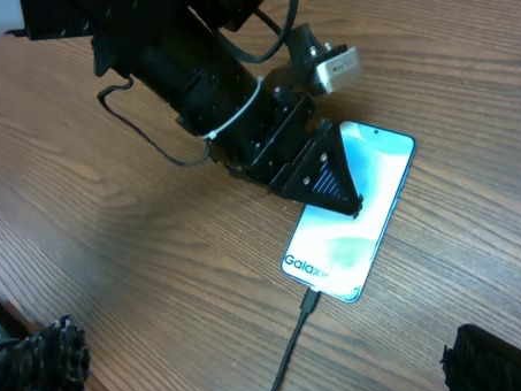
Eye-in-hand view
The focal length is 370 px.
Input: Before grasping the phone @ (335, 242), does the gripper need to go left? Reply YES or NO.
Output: NO
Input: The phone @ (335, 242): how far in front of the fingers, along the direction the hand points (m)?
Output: ~0.223 m
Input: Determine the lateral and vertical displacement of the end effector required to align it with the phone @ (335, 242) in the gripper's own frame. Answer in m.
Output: right by 0.054 m and down by 0.100 m
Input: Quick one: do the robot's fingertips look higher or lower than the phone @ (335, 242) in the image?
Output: lower
